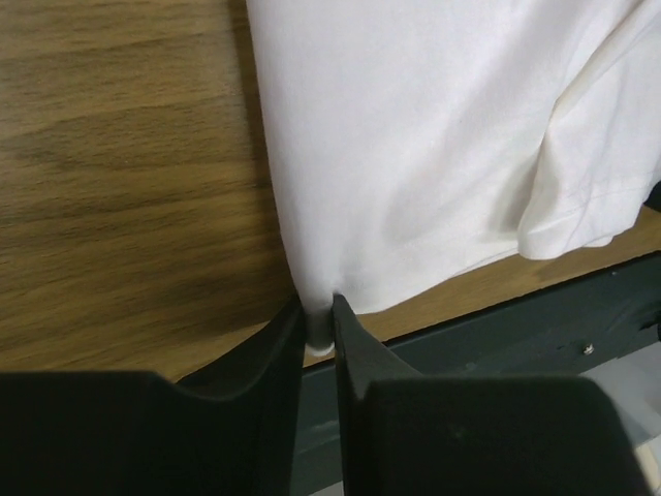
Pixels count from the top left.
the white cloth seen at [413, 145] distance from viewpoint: 123 millimeters
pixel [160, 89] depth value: 90 millimeters
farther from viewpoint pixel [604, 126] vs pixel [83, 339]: Pixel [604, 126]
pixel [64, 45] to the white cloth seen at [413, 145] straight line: 90 millimeters
